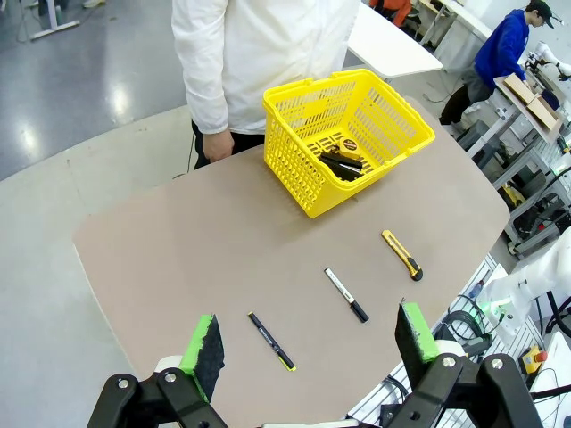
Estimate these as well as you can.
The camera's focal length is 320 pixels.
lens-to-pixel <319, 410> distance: 0.521 m
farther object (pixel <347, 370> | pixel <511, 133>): pixel <511, 133>
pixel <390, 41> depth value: 1.360 m
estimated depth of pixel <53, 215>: 1.373 m
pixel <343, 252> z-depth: 0.697 m
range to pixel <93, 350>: 1.151 m
